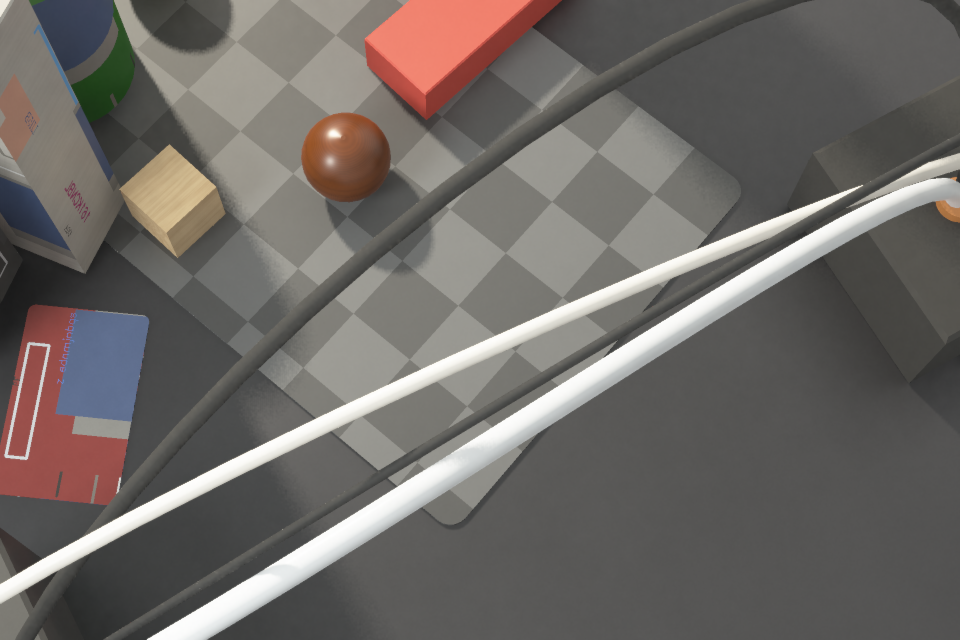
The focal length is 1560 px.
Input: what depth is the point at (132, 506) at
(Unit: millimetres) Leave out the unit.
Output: 664
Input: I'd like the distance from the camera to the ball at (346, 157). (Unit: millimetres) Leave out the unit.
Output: 676
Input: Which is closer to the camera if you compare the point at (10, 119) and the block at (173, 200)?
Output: point at (10, 119)
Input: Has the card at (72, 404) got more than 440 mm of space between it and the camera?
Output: Yep.
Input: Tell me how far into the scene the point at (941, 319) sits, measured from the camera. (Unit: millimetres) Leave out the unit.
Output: 636
